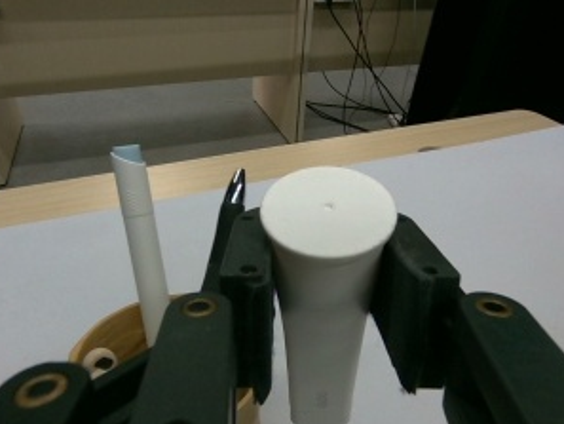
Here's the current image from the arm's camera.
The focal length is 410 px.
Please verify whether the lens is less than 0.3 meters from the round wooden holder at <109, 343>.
yes
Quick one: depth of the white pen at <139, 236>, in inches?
6.5 inches
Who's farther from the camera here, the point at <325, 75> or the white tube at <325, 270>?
the point at <325, 75>
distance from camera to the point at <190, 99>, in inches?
90.3 inches
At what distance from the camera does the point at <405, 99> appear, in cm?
204.4 centimeters
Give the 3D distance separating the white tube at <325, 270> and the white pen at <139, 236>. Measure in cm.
10.7 centimeters
